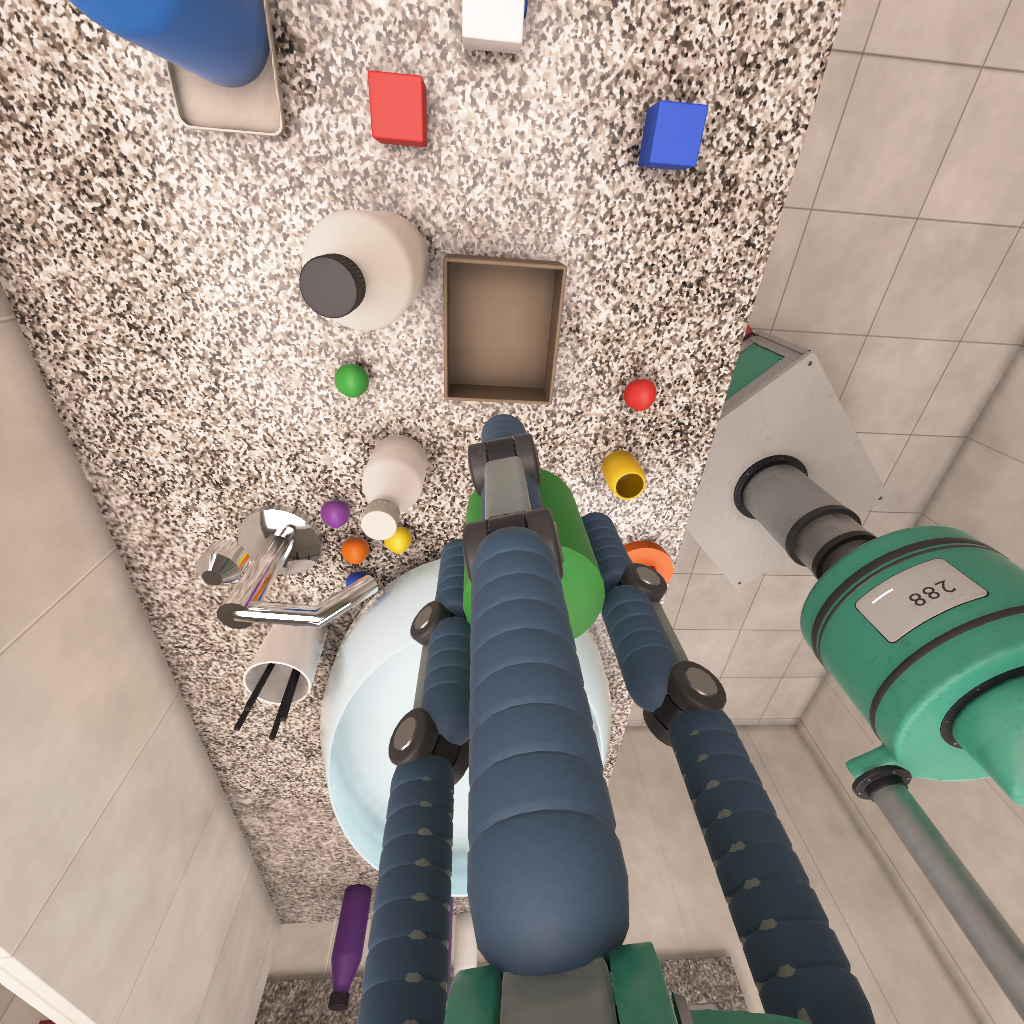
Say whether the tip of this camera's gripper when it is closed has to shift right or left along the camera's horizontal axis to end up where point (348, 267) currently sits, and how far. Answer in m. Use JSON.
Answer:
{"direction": "left", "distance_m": 0.106}

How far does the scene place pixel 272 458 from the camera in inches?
24.21

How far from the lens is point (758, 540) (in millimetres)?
1401

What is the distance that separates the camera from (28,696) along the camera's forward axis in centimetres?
54.0

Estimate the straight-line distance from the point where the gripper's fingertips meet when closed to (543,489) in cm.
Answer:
1.8

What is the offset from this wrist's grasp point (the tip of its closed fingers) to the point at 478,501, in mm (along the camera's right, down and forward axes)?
(-16, -9, -4)

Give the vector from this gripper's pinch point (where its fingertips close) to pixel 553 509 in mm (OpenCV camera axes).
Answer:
(10, -6, -20)

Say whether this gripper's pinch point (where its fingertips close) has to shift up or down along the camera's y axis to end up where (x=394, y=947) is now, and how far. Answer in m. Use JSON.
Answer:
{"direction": "down", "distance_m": 0.075}

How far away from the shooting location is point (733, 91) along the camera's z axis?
1.481 feet

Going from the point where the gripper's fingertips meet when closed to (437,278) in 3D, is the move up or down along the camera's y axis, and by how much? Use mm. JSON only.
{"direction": "up", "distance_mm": 256}

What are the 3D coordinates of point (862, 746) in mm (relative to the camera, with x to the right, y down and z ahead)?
(1466, 981, 2016)

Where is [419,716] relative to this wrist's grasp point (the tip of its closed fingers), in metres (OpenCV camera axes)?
(-0.028, 0.049, -0.049)

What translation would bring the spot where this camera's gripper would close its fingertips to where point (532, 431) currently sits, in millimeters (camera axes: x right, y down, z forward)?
(22, -108, 441)

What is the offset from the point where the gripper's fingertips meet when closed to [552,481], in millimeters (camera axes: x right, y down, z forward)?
(11, -16, -1)

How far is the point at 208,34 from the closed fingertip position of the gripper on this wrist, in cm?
43.3

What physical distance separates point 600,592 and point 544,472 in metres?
0.052

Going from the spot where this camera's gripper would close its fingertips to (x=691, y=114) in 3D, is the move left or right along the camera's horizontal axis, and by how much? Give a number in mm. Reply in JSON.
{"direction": "right", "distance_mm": 155}

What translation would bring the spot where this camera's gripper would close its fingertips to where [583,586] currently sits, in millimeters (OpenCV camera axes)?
(18, 17, -29)
